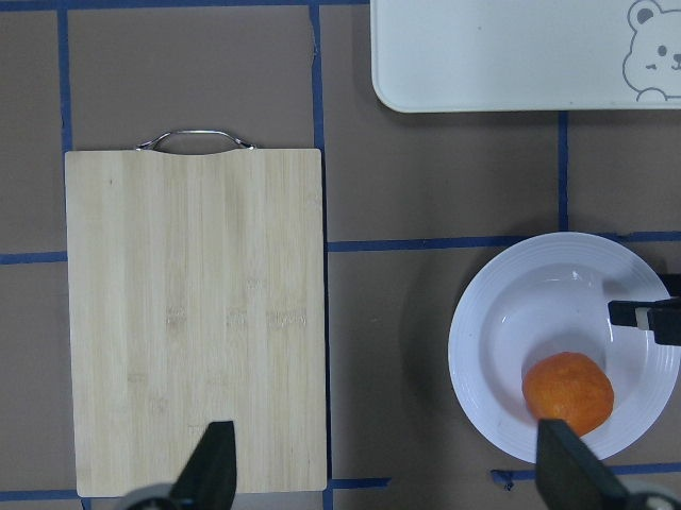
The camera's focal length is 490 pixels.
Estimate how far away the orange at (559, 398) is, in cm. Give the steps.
Actual span ≈ 7.3 cm
Edge pixels: (532, 412), (606, 375)
Span in the image = √((606 - 532)² + (412 - 375)²) = 83 px
Distance from the camera = focal length × actual span / span in the image = 490 × 7.3 / 83 = 43.1 cm
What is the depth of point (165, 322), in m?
0.47
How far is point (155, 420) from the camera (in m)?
0.47
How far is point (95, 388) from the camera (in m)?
0.47
